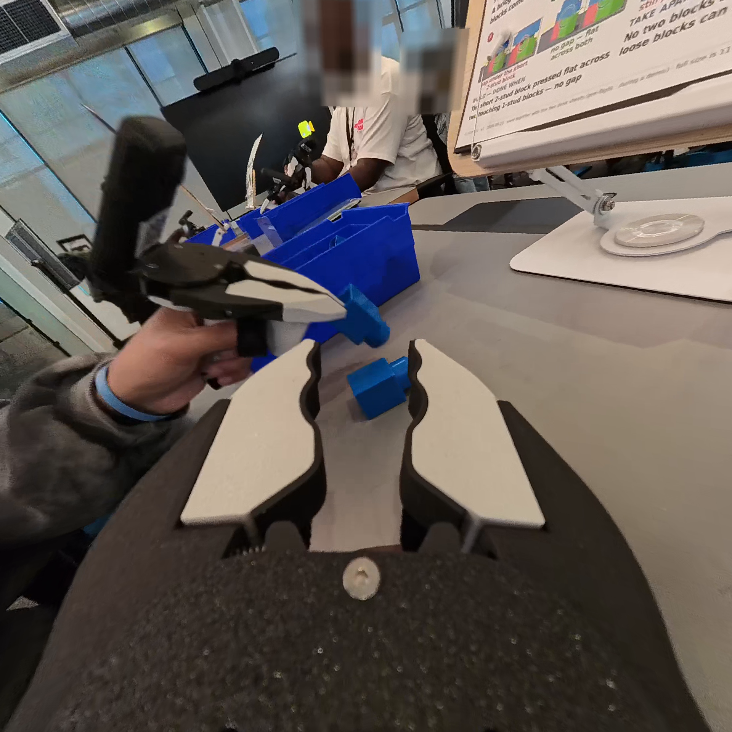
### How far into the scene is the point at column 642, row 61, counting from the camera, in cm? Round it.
approximately 19 cm

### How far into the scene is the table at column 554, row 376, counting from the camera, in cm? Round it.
approximately 22 cm

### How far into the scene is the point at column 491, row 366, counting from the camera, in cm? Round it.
approximately 26 cm

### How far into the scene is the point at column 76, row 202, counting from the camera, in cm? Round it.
approximately 388 cm

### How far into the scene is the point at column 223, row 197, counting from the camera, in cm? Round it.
approximately 343 cm

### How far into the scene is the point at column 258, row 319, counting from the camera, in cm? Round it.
approximately 23 cm

